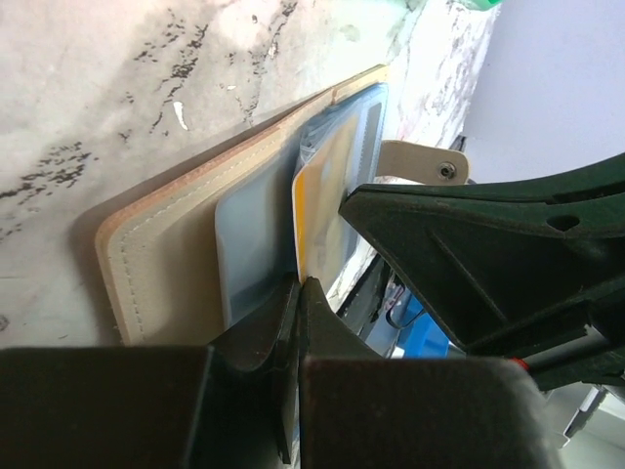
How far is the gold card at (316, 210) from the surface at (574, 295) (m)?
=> ~0.097 metres
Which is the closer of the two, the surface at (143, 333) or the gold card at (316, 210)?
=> the surface at (143, 333)
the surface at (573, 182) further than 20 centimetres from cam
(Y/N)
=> N
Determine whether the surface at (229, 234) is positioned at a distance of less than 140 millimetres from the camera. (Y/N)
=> Y
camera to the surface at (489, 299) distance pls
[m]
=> ~0.153 metres
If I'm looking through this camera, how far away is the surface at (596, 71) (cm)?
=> ~54.8 centimetres
